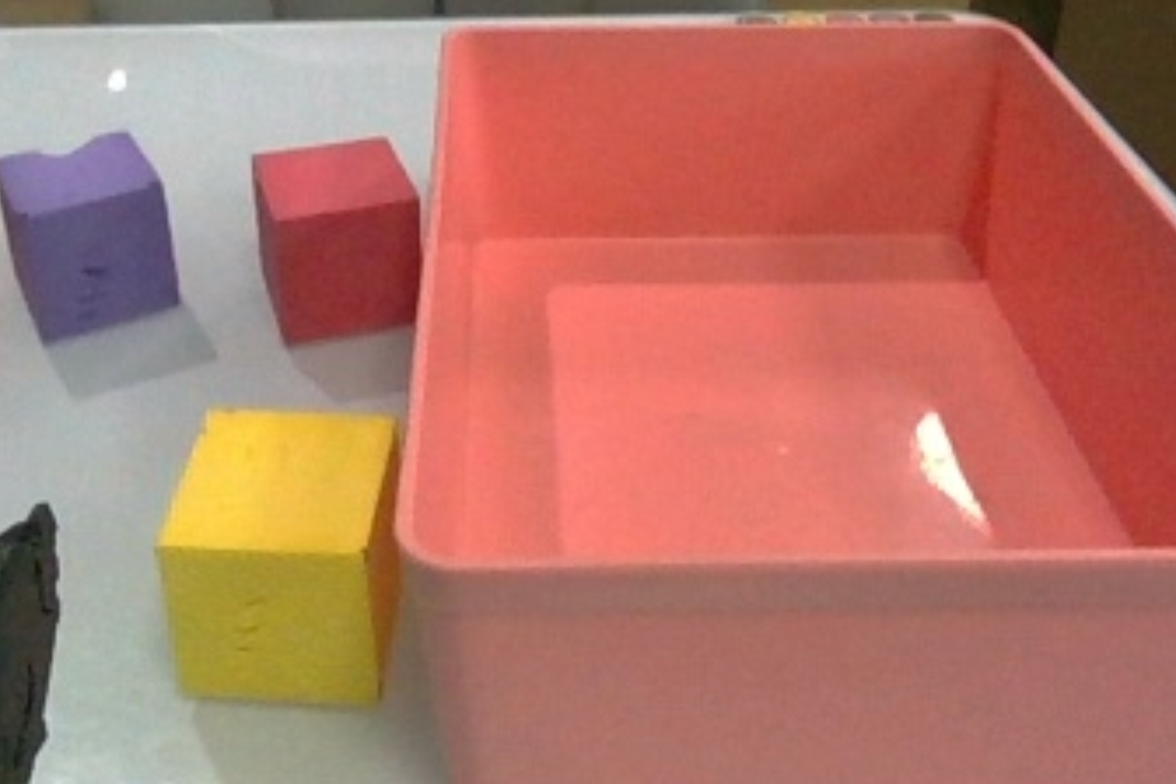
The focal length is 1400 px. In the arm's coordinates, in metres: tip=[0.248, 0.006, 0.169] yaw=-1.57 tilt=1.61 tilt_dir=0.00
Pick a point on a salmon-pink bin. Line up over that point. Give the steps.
Salmon-pink bin: pixel (810, 593)
Where the gripper would land: below the image
Gap right in the image ≈ 0.067 m
Gap up in the image ≈ 0.165 m
Image right, in the arm's axes = (cos(yaw), sin(yaw)) = (cos(-1.57), sin(-1.57)) = (0.001, -1.000)
Image up, in the arm's axes = (-sin(yaw), cos(yaw)) = (1.000, 0.001)
Move = gap right × image right + gap up × image up = 0.067 × (0.001, -1.000) + 0.165 × (1.000, 0.001) = (0.165, -0.067) m
Target = tip + move = (0.248, 0.006) + (0.165, -0.067) = (0.413, -0.061) m
Distance to move = √(0.165² + (-0.067)²) = 0.178 m
Already lined up (within 0.02 m)? 0.178 ≥ 0.02, so no
